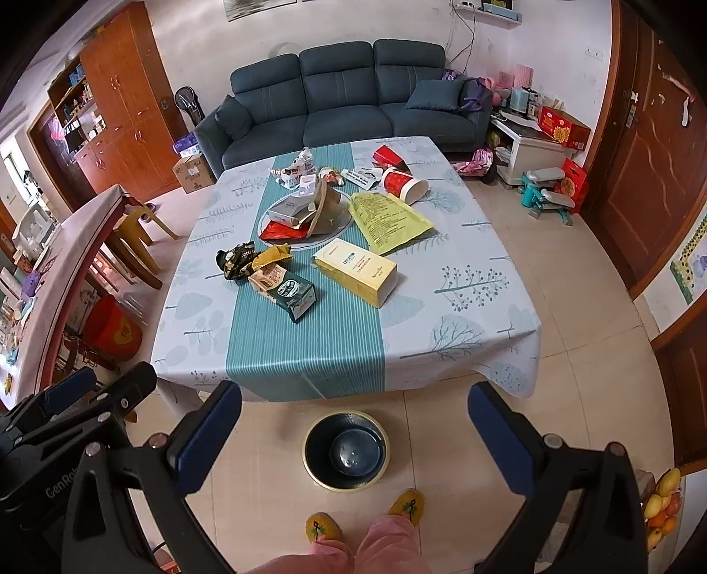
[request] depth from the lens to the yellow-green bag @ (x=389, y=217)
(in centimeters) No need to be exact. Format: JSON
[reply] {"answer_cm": 45}
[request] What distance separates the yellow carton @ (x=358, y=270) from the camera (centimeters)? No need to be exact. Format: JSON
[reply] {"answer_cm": 37}
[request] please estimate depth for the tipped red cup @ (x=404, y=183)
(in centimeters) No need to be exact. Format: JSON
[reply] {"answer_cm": 47}
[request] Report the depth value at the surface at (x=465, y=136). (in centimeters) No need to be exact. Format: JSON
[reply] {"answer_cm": 145}
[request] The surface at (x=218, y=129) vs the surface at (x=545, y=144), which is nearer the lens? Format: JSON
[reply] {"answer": "surface at (x=545, y=144)"}
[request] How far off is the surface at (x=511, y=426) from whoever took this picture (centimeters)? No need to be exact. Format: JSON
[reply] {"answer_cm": 8}
